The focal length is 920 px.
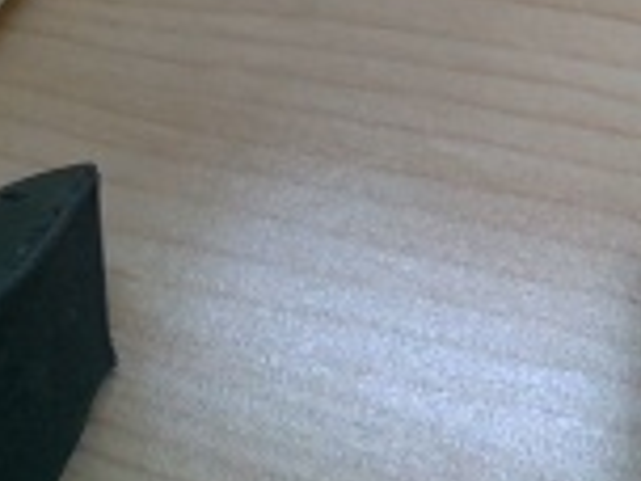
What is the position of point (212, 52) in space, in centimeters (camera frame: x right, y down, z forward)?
(-1.5, -2.6, 12.3)

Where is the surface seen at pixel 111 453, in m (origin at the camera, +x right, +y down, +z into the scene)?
(-0.023, 0.023, 0.101)

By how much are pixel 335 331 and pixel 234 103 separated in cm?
3.4

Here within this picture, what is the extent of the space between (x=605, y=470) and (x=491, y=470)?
1.2 cm

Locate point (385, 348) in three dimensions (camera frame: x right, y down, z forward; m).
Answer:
(0.008, 0.012, 0.106)

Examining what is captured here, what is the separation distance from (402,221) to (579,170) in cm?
2.4

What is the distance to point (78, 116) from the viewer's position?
119 mm

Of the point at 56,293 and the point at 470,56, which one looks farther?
the point at 470,56

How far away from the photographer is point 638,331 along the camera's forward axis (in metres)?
0.106

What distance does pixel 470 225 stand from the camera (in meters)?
0.112

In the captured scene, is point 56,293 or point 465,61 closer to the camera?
point 56,293

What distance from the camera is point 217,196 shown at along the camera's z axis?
114 mm

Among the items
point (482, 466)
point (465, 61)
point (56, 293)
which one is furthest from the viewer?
point (465, 61)

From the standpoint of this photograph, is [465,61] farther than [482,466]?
Yes

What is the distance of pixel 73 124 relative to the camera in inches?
4.68

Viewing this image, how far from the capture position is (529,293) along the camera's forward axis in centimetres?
10.8

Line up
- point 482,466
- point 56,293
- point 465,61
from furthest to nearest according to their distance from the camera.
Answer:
1. point 465,61
2. point 482,466
3. point 56,293

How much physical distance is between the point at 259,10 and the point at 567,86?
4.3 cm

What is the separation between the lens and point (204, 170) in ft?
0.379

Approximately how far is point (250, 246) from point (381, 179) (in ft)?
0.061

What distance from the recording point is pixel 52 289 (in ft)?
0.252

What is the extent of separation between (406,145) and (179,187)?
29 millimetres

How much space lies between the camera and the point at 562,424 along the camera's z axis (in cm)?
10.2
